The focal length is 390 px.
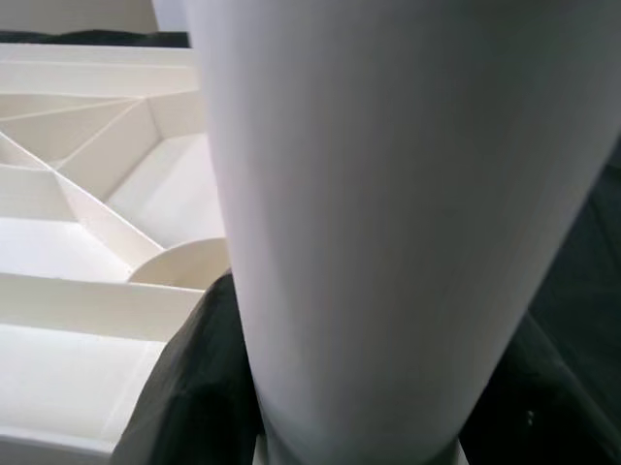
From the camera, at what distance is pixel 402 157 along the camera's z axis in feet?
0.143

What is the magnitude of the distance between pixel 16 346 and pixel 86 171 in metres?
0.107

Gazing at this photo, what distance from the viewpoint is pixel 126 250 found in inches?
7.22

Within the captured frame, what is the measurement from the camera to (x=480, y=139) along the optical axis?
0.042 m

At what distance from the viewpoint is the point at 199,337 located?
6.2 centimetres

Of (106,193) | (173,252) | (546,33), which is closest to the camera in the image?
(546,33)

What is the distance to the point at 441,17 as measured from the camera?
0.036 meters

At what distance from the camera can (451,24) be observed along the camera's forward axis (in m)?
0.036

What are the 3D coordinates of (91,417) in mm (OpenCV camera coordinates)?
(-77, 67, 140)

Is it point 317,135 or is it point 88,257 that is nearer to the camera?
point 317,135

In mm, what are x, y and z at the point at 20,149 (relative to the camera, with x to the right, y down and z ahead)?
(-170, -47, 232)

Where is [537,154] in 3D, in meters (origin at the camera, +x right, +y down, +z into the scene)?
(0.025, -0.008, 0.044)

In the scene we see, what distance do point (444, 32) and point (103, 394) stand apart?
0.532 ft

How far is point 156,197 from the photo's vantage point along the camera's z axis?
0.772 ft

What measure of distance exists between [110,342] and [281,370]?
0.446 feet

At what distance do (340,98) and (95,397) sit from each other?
0.153 m

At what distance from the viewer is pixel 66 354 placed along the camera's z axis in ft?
0.523

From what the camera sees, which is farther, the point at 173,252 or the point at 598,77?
the point at 173,252

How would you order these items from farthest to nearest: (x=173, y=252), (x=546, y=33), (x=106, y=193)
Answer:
(x=106, y=193)
(x=173, y=252)
(x=546, y=33)

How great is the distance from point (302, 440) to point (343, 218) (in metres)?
0.035

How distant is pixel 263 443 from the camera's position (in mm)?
64

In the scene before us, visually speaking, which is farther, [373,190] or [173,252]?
[173,252]
